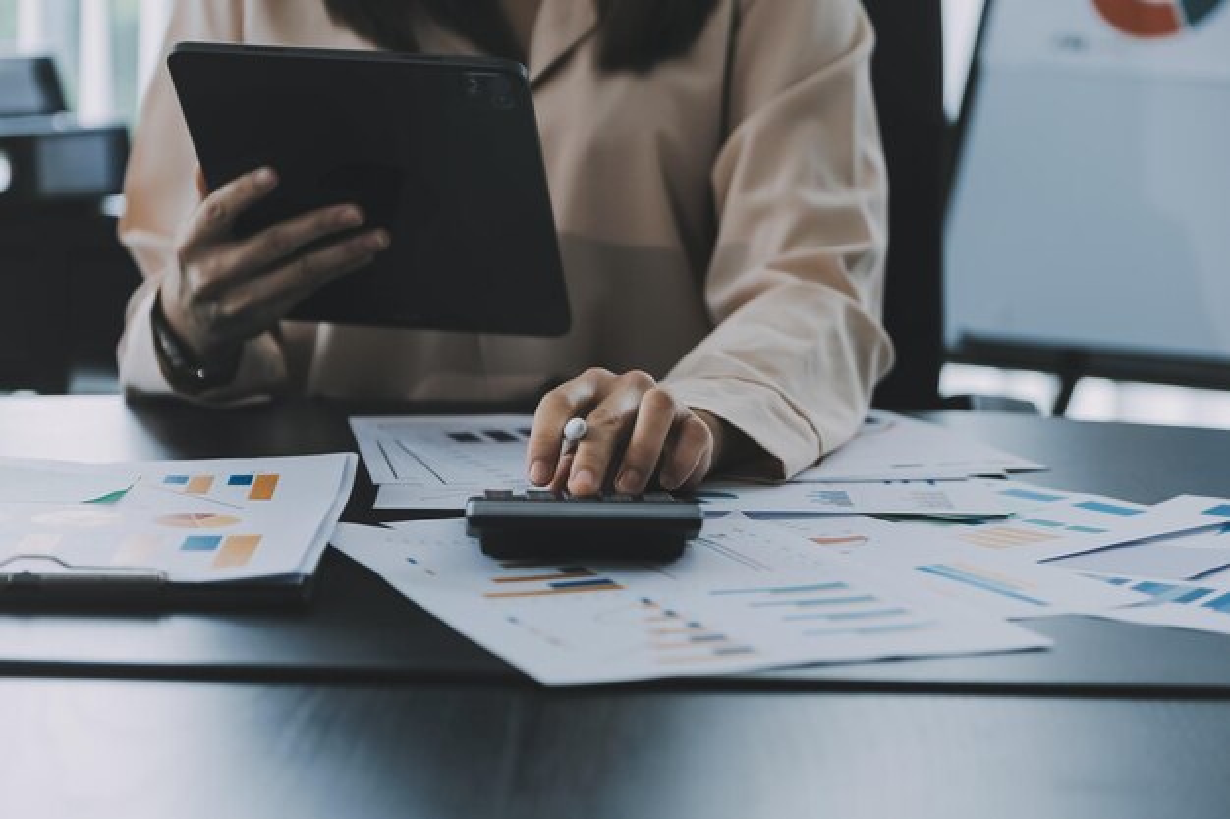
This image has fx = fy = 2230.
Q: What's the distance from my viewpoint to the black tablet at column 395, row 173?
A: 1.29 m
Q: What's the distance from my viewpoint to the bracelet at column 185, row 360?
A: 1.39 m
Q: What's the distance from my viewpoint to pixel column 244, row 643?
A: 0.92 m
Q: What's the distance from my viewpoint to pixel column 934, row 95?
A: 1.62 m
